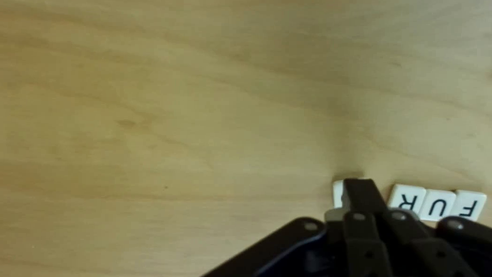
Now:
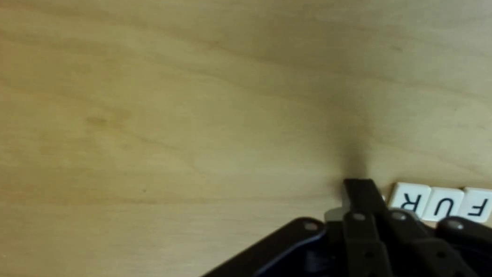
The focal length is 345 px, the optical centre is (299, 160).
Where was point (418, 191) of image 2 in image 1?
[415, 192]
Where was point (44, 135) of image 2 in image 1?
[78, 135]
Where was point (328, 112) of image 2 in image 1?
[334, 119]
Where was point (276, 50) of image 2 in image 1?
[289, 63]
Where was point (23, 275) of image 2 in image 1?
[48, 265]
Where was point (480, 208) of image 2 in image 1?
[470, 209]
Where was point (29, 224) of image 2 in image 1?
[57, 217]
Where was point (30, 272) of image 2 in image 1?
[55, 262]
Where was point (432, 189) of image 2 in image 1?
[426, 191]
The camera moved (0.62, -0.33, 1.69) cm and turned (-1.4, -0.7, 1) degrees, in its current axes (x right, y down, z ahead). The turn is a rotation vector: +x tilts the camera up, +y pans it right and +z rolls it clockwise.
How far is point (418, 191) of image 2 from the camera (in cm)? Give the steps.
In image 1: (415, 192)
Lens distortion: small
Without the rotation = (415, 192) rotated by (1.4, 0.7, -1) degrees = (420, 182)
Shift in y = 182 - 191 = -9 px, too small to triangulate
Depth by eye: about 17.3 cm
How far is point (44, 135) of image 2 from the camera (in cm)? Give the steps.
In image 1: (78, 135)
Lens distortion: small
Without the rotation = (78, 135) rotated by (1.4, 0.7, -1) degrees = (83, 131)
Shift in x = 83 - 44 = 39 px
Pixels from centre = 83 - 299 = -216 px
Depth = (focal length * move right - pixels from centre * move ahead) / shift = (345 * 0.62 - (-216) * 1.69) / 39 = (213.9 - (-365.04)) / 39 = 578.94 / 39 = 14.8 cm
